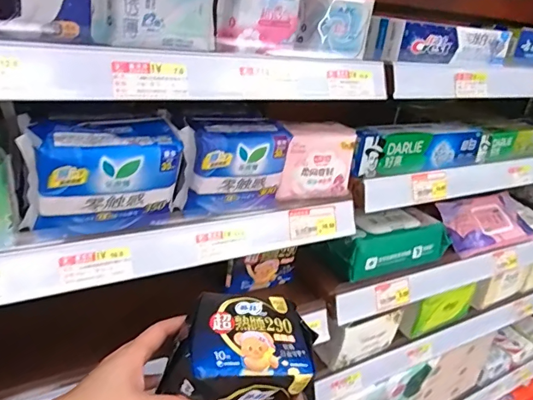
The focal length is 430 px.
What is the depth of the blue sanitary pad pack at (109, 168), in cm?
40.9
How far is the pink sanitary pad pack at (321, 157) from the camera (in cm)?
54.3
